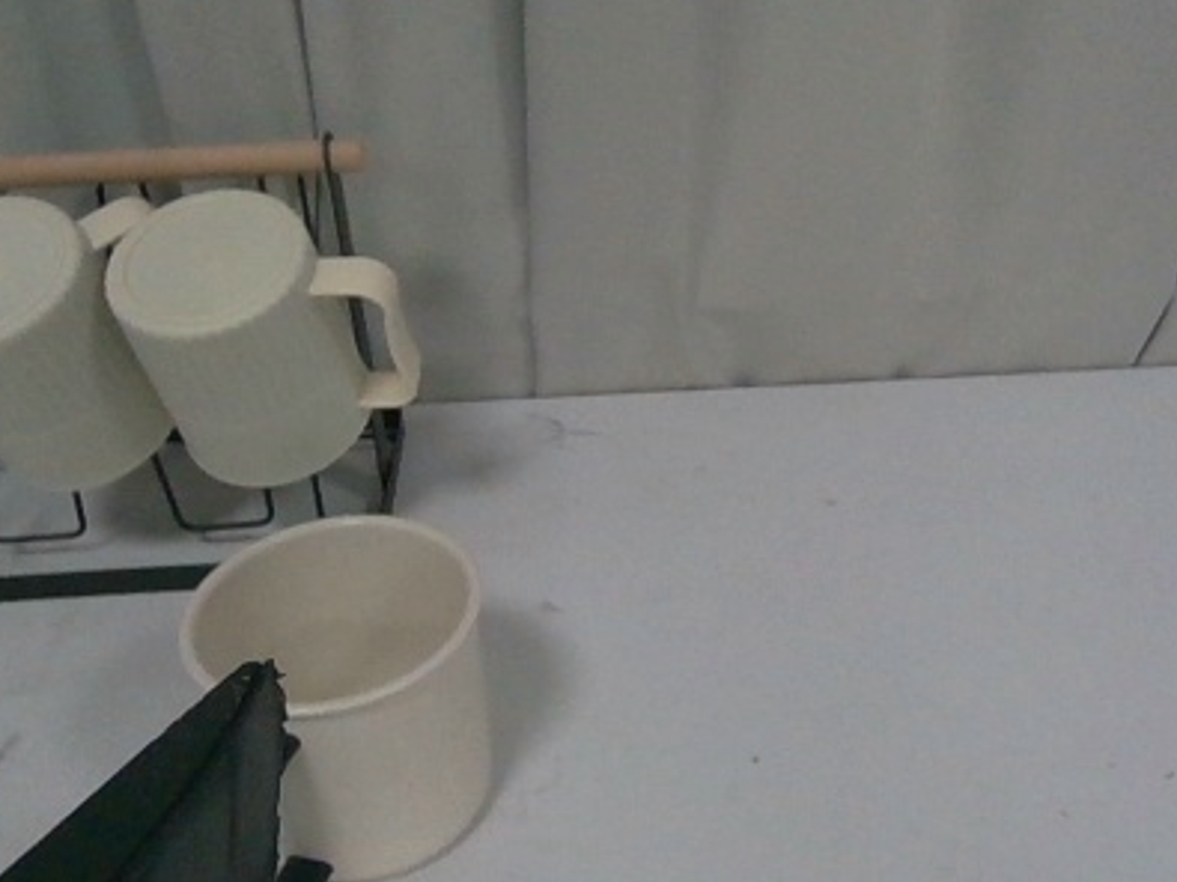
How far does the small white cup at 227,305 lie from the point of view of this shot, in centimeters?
42.0 cm
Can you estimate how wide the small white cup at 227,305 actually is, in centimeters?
9.3 cm
